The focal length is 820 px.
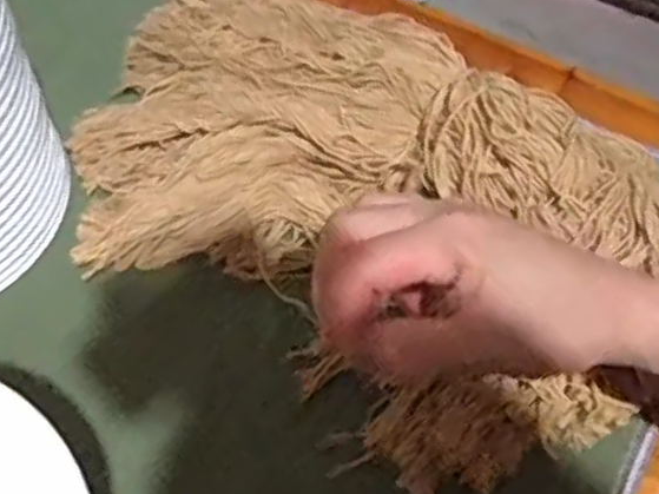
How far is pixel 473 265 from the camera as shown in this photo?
0.304 metres

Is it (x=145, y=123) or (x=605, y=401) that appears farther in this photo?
(x=145, y=123)

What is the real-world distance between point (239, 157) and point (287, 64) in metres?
0.059

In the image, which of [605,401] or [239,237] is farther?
[239,237]

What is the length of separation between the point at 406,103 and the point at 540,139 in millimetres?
76

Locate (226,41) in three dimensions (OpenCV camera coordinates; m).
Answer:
(-0.061, -0.122, 0.485)

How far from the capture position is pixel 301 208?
47.4cm

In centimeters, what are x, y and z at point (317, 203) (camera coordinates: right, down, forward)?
(-0.7, -2.5, 47.6)

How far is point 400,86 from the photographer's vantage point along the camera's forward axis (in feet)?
1.468

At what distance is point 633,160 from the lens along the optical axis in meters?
0.503

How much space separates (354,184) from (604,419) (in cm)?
18.4

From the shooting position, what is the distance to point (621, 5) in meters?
1.585

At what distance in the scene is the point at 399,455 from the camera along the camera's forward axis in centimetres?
40.0

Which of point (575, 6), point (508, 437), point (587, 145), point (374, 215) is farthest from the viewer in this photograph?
point (575, 6)

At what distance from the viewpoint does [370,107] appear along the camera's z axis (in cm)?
45.7

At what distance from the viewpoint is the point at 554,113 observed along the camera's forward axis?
1.446 ft

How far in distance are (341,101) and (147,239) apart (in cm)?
13.2

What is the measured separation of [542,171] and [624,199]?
0.143 ft

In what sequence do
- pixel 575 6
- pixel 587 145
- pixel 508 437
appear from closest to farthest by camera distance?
1. pixel 508 437
2. pixel 587 145
3. pixel 575 6

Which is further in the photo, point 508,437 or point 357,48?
point 357,48

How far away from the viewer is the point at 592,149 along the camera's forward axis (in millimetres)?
435

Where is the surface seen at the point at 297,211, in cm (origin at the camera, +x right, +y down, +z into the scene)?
(-1.8, -2.1, 47.3)

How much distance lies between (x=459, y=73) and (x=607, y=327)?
7.61 inches
